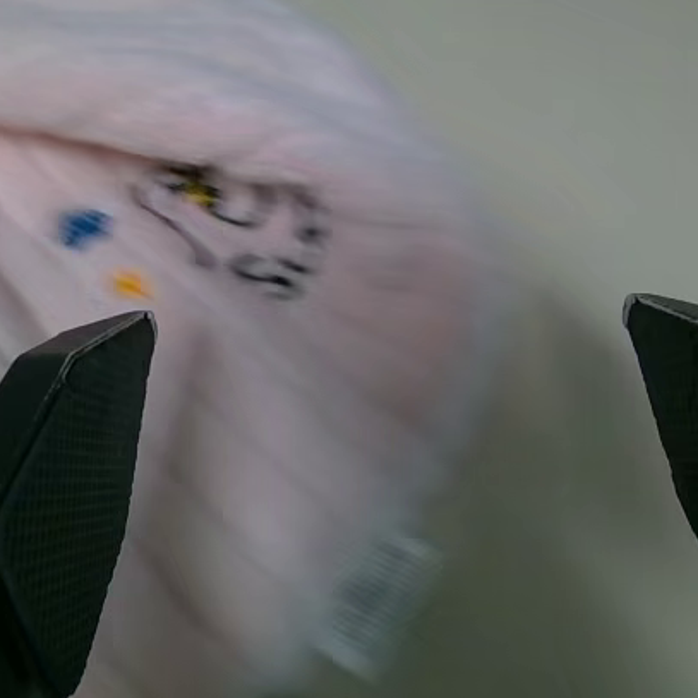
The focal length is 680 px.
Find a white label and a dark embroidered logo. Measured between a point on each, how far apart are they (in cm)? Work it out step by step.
White label: at (376, 590), depth ~ 10.6 cm
Dark embroidered logo: at (234, 223), depth ~ 14.7 cm
Gap in the image plane ~ 6.7 cm
Depth gap = 14.7 - 10.6 = 4.1 cm
Distance = sqrt(gap in the image plane**2 + depth gap**2) = sqrt(6.7**2 + 4.1**2) = 7.9 cm
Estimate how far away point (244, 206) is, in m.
0.15
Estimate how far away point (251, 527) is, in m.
0.11
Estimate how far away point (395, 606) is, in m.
0.10
